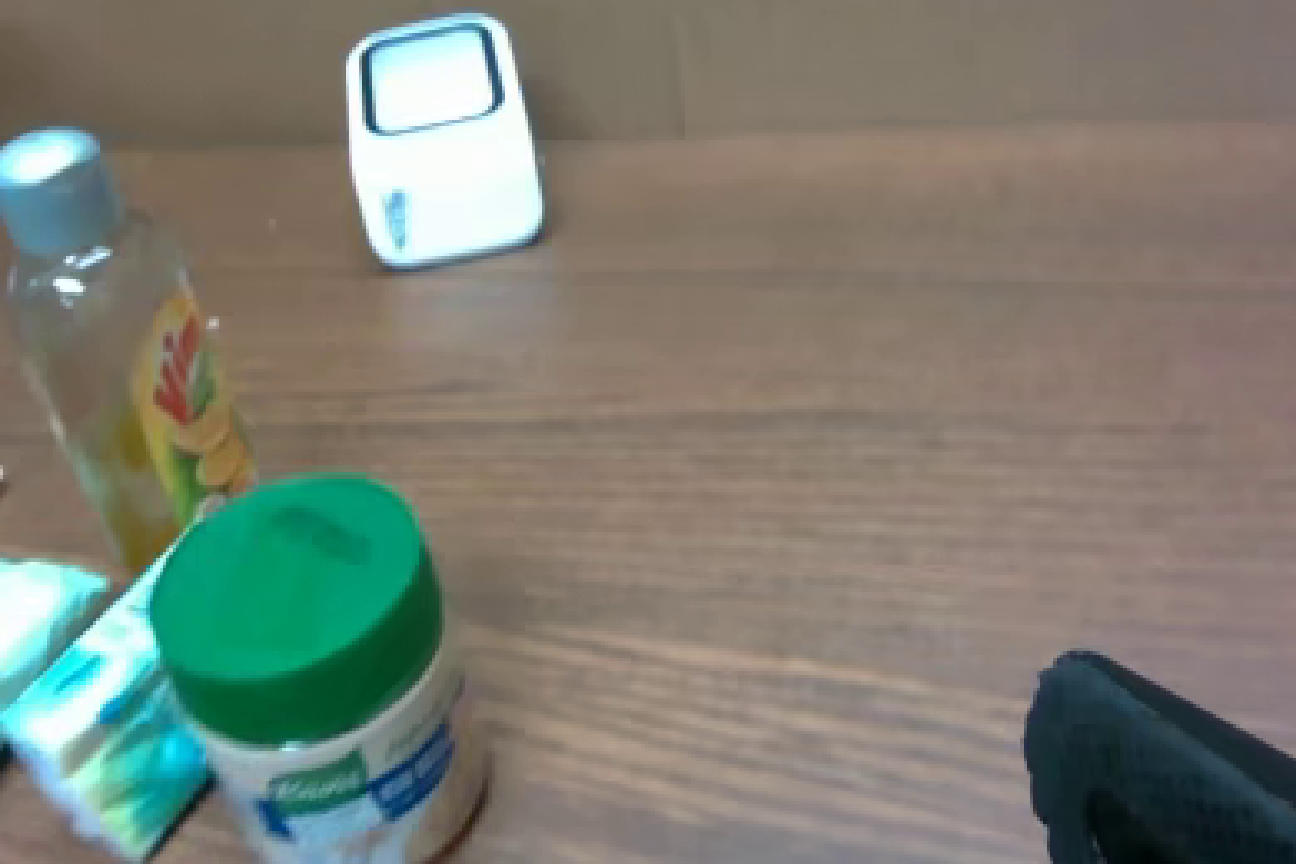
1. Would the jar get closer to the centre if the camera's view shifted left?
yes
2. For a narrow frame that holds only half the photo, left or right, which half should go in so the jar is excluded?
right
